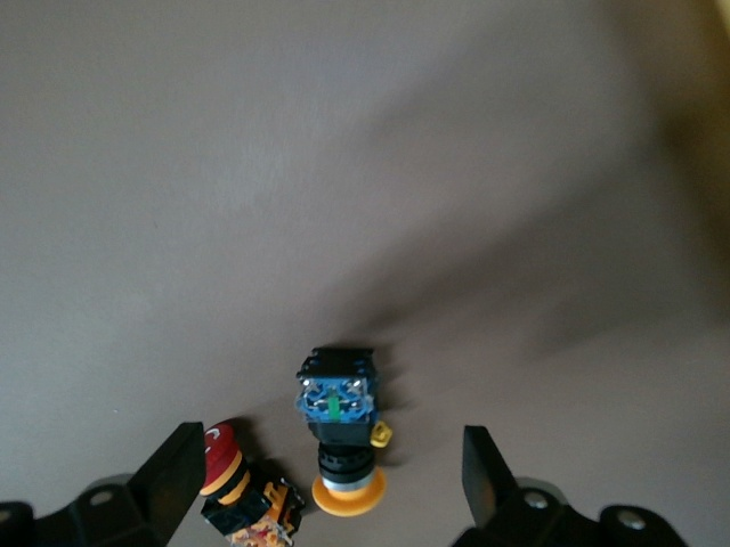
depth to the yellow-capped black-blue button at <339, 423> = 20.1 cm
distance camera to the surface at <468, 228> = 19.2 cm
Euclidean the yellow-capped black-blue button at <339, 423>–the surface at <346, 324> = 4.6 cm
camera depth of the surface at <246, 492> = 23.1 cm
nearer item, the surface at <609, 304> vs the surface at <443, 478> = The surface at <609, 304>
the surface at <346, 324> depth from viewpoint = 21.7 cm
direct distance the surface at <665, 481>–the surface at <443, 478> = 10.9 cm
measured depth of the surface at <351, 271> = 20.8 cm
